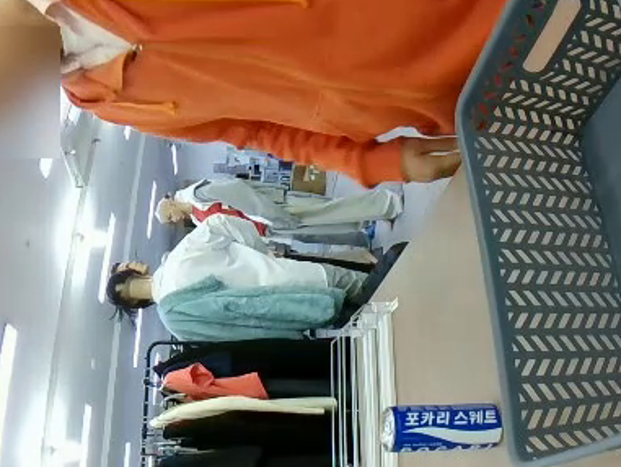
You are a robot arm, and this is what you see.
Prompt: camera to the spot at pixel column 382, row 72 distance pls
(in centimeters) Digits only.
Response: 68.7

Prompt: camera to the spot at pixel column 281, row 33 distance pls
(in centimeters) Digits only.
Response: 65.0

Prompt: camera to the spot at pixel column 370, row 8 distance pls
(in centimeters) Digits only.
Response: 63.8

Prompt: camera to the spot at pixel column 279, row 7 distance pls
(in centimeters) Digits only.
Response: 63.3

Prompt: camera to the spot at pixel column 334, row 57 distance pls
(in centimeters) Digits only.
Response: 67.1

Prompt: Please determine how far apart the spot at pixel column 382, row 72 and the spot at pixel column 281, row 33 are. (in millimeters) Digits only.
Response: 127

